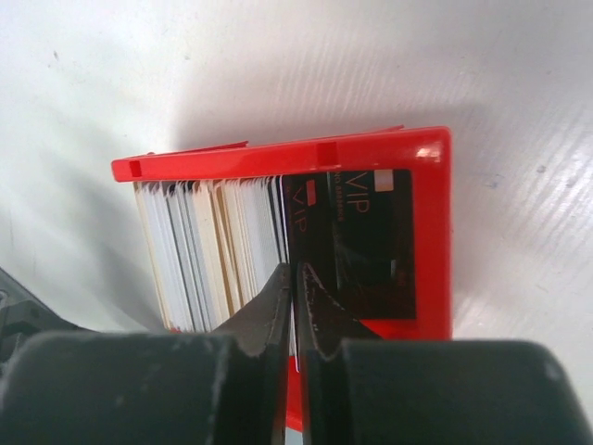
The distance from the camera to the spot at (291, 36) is 183 mm.
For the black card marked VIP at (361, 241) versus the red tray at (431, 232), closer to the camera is the red tray.
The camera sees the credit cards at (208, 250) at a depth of 180 mm.
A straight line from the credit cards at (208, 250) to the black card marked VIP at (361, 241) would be 76 mm long.
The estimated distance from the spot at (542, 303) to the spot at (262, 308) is 140 mm.
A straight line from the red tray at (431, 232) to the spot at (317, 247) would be 69 mm long.
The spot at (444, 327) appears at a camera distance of 118 mm.
